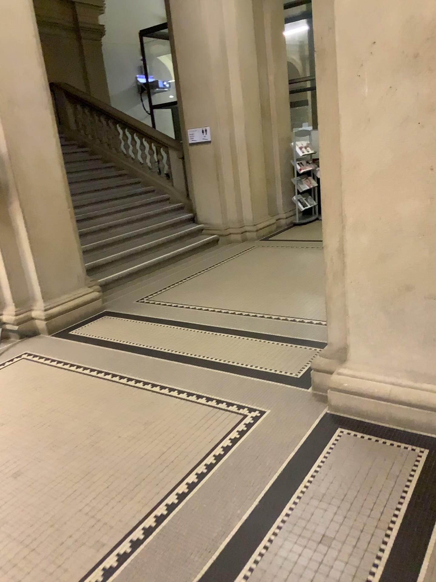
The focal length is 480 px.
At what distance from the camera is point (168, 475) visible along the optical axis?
2.45m

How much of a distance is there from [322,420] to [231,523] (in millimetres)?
914

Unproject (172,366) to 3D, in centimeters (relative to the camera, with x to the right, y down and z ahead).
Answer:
(-34, 63, 371)

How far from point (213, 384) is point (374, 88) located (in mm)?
2091

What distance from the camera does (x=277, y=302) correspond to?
4684 mm

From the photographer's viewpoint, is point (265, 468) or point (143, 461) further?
point (143, 461)

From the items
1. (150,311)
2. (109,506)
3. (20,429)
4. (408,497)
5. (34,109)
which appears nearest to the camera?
(408,497)

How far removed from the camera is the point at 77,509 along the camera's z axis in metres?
2.29

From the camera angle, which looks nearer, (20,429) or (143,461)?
(143,461)

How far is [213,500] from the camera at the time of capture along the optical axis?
225 centimetres

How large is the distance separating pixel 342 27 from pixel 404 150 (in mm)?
658

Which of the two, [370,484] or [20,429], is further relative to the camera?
[20,429]

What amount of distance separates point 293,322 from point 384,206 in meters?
1.94

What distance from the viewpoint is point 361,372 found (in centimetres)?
279

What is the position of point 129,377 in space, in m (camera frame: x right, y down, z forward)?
(-0.65, 0.69, 3.59)

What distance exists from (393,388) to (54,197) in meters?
3.57

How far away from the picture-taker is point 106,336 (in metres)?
4.43

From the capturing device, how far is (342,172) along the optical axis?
2.57 metres

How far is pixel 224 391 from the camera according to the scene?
3242 millimetres

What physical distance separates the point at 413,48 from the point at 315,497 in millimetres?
2075

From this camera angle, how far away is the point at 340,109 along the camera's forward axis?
2.47 metres

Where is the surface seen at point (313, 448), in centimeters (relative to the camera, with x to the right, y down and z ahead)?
(51, 86, 255)

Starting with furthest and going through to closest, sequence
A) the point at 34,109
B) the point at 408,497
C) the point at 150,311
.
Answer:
the point at 150,311
the point at 34,109
the point at 408,497
